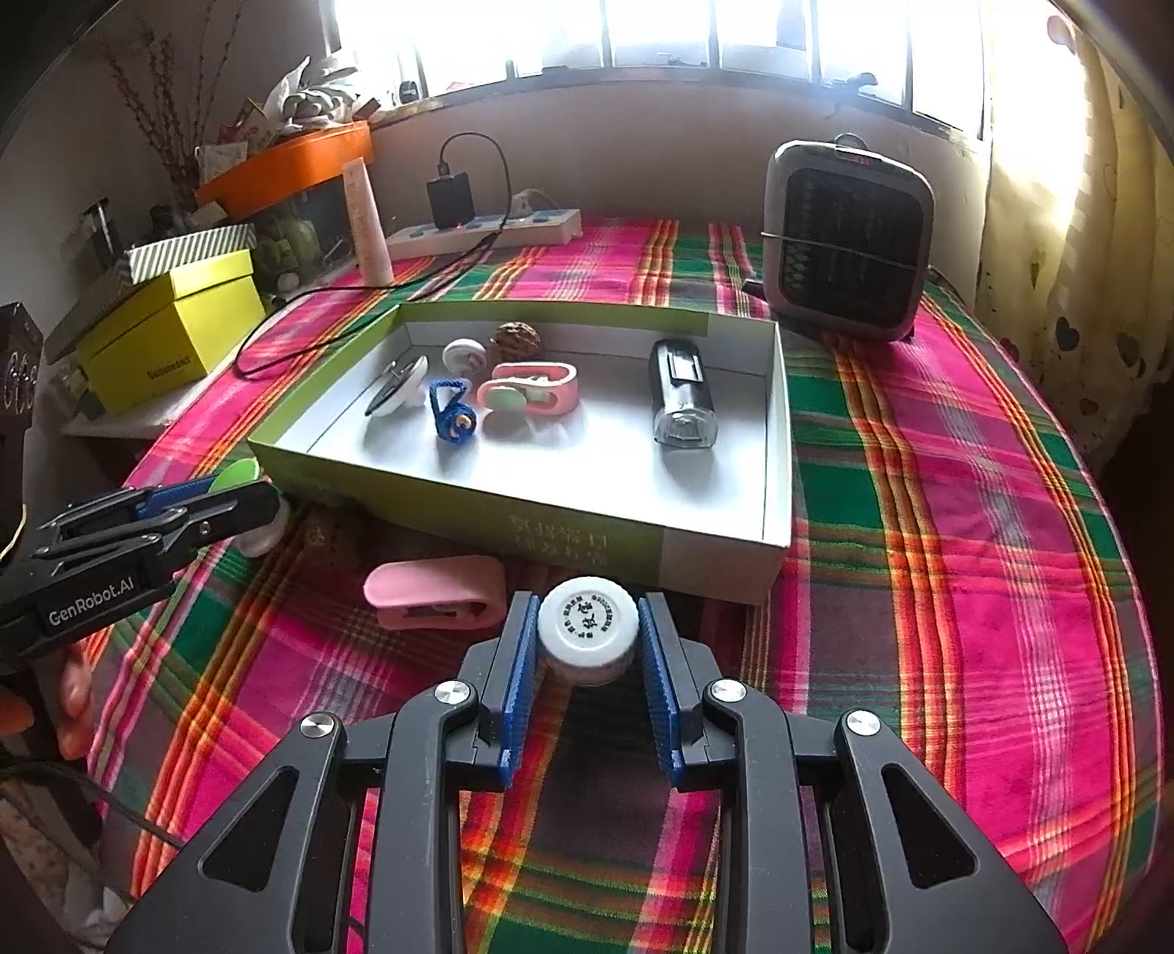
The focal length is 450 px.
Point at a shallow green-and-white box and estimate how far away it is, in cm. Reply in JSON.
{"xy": [580, 492], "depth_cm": 18.7}
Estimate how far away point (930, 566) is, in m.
0.145
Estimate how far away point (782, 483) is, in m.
0.141
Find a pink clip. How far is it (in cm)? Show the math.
Pixel: (544, 389)
Endpoints: (478, 388), (577, 388)
Size in pixels = 577 − 478 = 99 px
Physical size ≈ 5.0 cm
Depth = focal length × physical size / size in pixels = 450 × 5.0 / 99 = 22.7 cm
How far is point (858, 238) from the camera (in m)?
0.212
